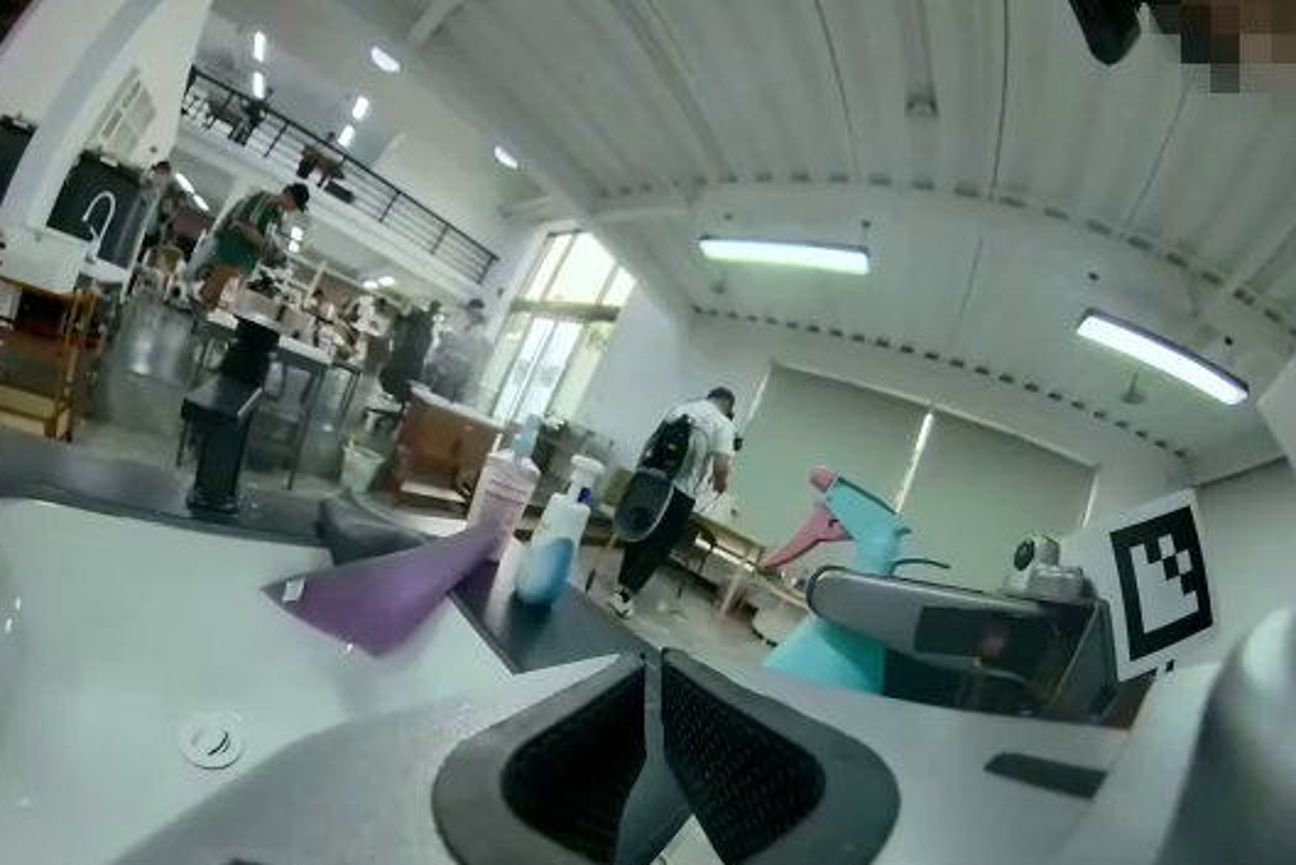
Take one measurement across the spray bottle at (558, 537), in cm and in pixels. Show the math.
Real size ≈ 16.7 cm
Edges: (533, 603), (589, 458)
Size in pixels = √((589 − 533)² + (603 − 458)²) = 155 px
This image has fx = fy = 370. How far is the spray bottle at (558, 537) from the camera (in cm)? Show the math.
Distance = focal length × real size / size in pixels = 370 × 16.7 / 155 = 39.9 cm
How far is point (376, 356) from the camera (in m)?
2.614
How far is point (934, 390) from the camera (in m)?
2.870
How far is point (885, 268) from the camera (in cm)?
213.6
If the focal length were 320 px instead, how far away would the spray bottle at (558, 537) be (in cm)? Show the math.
Distance = focal length × real size / size in pixels = 320 × 16.7 / 155 = 34.5 cm
